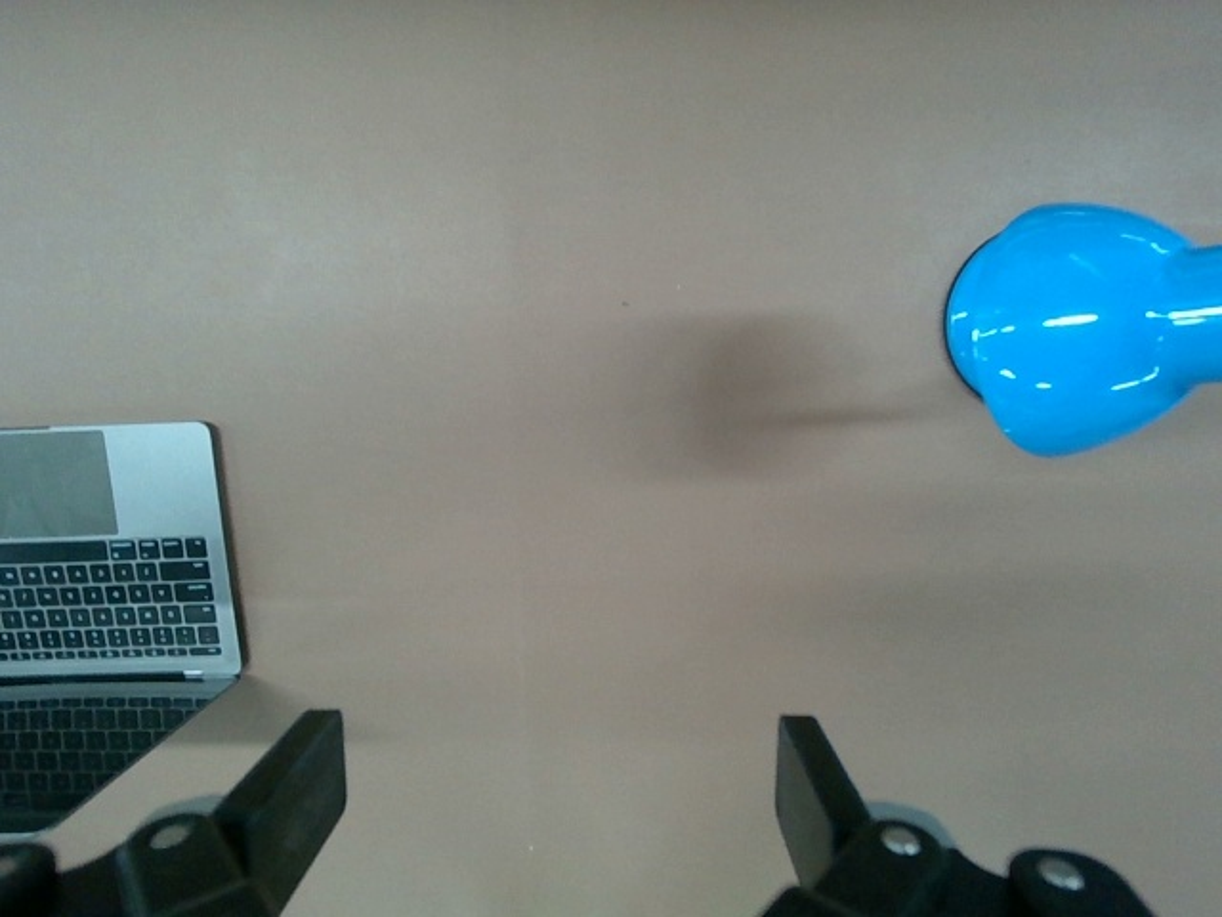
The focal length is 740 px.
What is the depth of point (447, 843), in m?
0.636
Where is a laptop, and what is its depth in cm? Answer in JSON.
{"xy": [121, 639], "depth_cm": 60.3}
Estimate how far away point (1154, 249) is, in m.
0.297
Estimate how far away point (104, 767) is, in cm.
48.0
